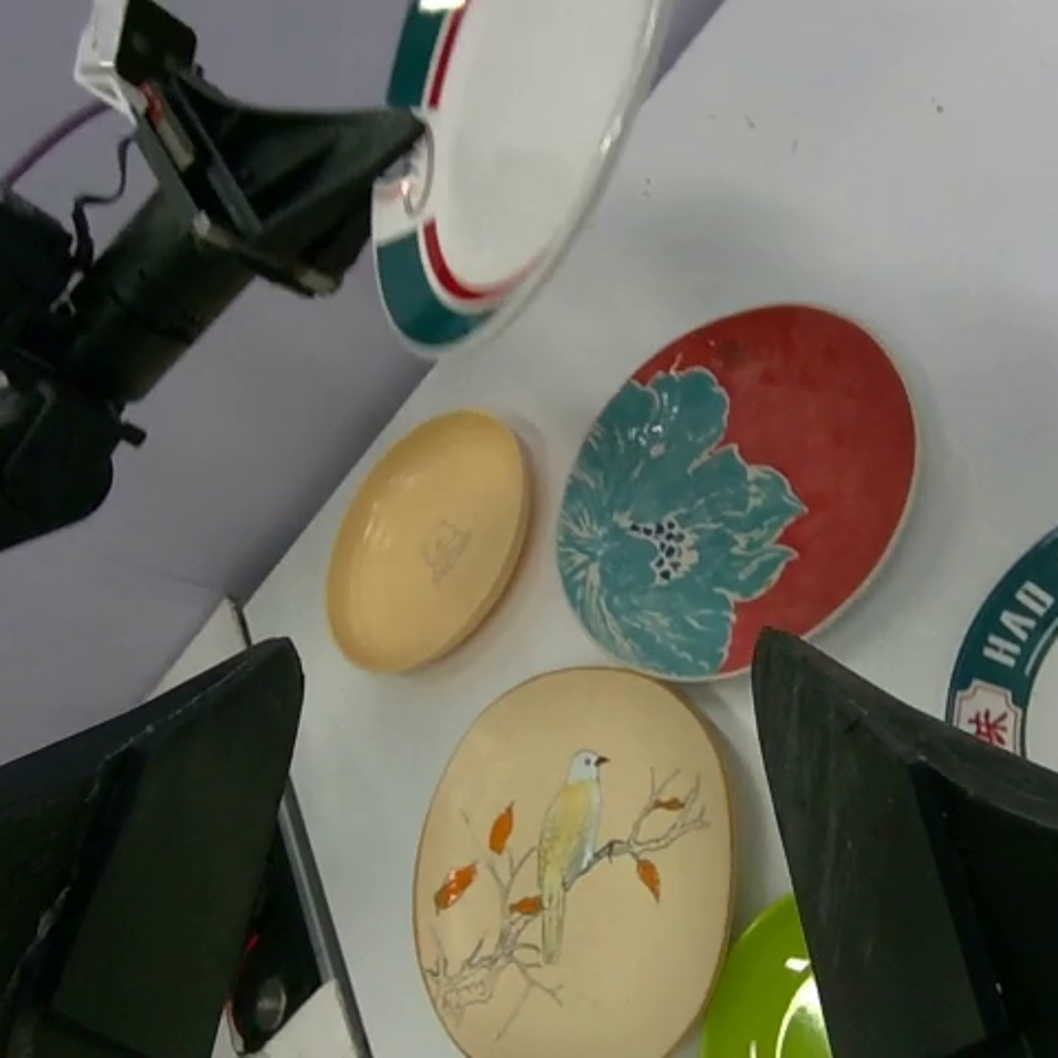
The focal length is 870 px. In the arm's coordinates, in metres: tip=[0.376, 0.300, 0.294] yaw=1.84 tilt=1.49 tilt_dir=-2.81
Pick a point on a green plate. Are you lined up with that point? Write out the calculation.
Green plate: pixel (765, 1015)
Spot straight below the gripper: (983, 897)
Error right in the picture ≈ -0.094 m
Error up in the picture ≈ -0.033 m
Picture right, in the arm's axes = (cos(yaw), sin(yaw)) = (cos(1.84), sin(1.84)) = (-0.266, 0.964)
Picture up, in the arm's axes = (-sin(yaw), cos(yaw)) = (-0.964, -0.266)
Move = error right × picture right + error up × picture up = -0.094 × (-0.266, 0.964) + (-0.033) × (-0.964, -0.266) = (0.057, -0.082) m
New position = tip + move = (0.376, 0.300) + (0.057, -0.082) = (0.433, 0.218) m
Length of the move = √(0.057² + (-0.082)²) = 0.100 m
Lined up (within 0.02 m)? 0.100 ≥ 0.02, so no
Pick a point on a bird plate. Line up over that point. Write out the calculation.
Bird plate: pixel (576, 860)
Spot straight below the gripper: (983, 897)
Error right in the picture ≈ -0.188 m
Error up in the picture ≈ 0.043 m
Picture right, in the arm's axes = (cos(yaw), sin(yaw)) = (cos(1.84), sin(1.84)) = (-0.266, 0.964)
Picture up, in the arm's axes = (-sin(yaw), cos(yaw)) = (-0.964, -0.266)
Move = error right × picture right + error up × picture up = -0.188 × (-0.266, 0.964) + 0.043 × (-0.964, -0.266) = (0.009, -0.193) m
New position = tip + move = (0.376, 0.300) + (0.009, -0.193) = (0.385, 0.107) m
Length of the move = √(0.009² + (-0.193)²) = 0.193 m
Already lined up (within 0.02 m)? 0.193 ≥ 0.02, so no
